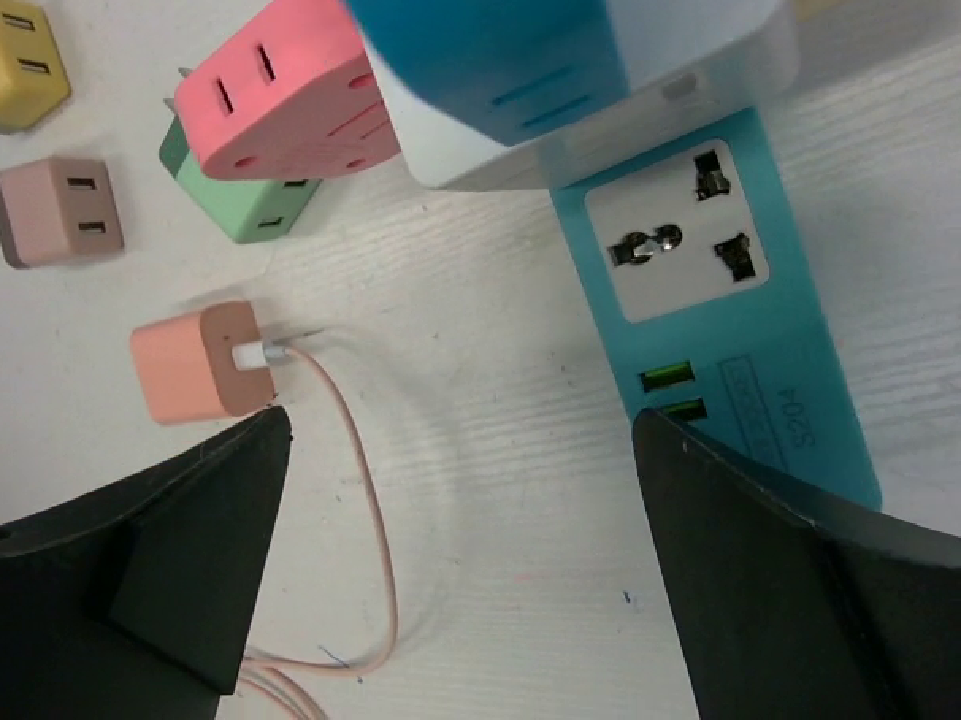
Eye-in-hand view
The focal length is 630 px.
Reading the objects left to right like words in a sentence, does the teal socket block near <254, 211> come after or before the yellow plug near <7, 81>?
after

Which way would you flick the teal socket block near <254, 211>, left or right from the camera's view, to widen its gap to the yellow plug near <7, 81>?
right

